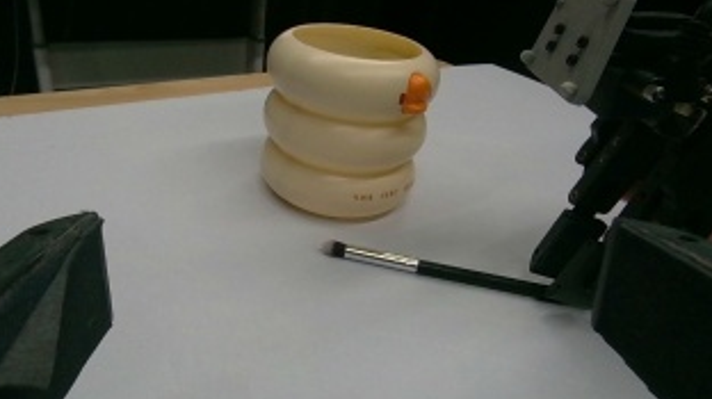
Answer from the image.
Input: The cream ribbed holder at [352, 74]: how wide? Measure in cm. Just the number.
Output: 9.5
